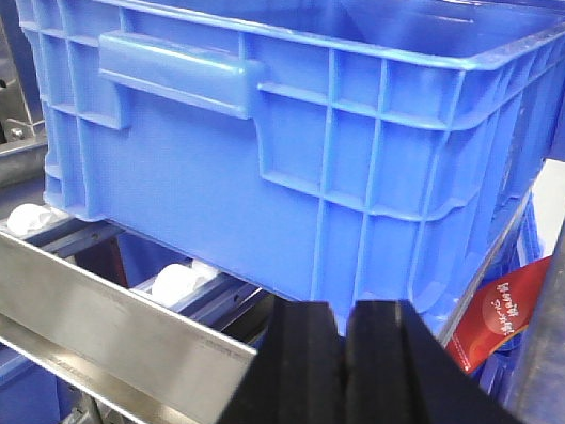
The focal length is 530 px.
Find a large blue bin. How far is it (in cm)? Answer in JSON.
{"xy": [351, 112], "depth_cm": 24.5}
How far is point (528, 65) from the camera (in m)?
0.321
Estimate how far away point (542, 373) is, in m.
0.269
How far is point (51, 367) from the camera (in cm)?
34.4
